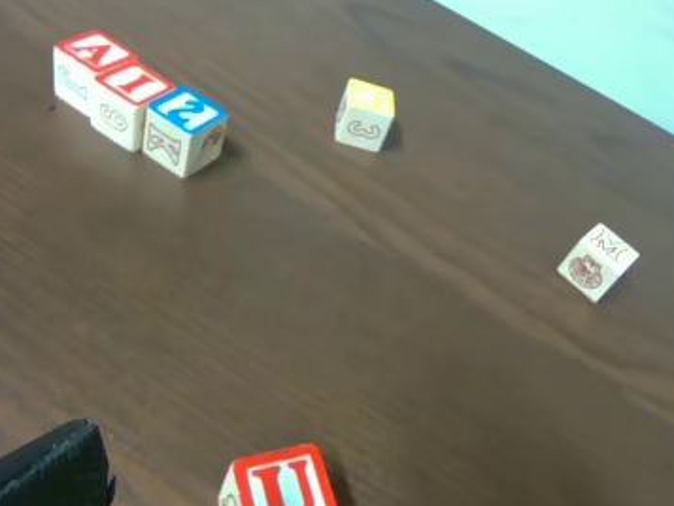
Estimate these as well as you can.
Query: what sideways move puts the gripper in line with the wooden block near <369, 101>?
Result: 1.8 centimeters to the left
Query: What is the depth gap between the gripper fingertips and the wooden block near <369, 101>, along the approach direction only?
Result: about 30.7 centimeters
